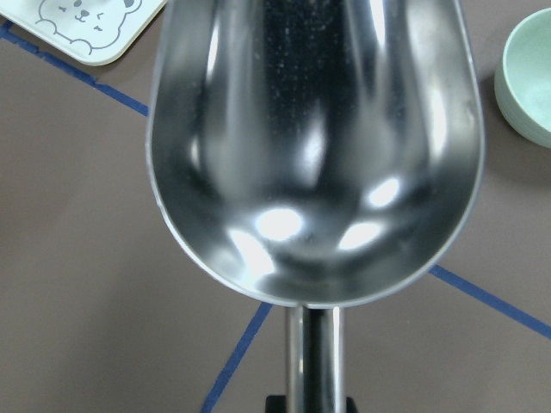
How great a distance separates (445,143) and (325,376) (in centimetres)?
6.3

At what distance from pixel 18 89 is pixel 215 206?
0.409 meters

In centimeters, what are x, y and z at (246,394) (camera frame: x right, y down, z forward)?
(-2.4, 15.5, 32.5)

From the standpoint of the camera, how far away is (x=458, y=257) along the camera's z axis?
0.350 meters

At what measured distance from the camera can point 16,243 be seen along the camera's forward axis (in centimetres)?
36.1

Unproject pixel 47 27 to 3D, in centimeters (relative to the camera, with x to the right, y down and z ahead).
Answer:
(-24.2, -18.9, 42.0)

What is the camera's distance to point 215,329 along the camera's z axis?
1.112 feet

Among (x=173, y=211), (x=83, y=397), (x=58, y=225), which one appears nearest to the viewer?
(x=173, y=211)

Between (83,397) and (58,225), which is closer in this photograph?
(83,397)

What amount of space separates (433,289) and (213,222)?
0.972 ft

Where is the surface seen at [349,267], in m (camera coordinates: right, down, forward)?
(0.017, 0.014, 0.092)

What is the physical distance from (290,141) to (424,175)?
0.035 meters

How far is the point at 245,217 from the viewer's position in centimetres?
9.9

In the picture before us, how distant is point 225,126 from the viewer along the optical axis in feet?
0.336

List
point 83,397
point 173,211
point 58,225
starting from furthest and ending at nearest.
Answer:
1. point 58,225
2. point 83,397
3. point 173,211

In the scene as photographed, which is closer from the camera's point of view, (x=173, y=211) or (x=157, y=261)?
(x=173, y=211)

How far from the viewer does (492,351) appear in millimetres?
329

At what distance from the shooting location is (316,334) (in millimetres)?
83

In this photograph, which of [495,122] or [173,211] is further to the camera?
[495,122]

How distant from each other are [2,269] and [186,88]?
348 mm

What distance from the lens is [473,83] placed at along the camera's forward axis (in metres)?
0.101

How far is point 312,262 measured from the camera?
0.093 meters

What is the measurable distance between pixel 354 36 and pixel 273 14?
22 millimetres
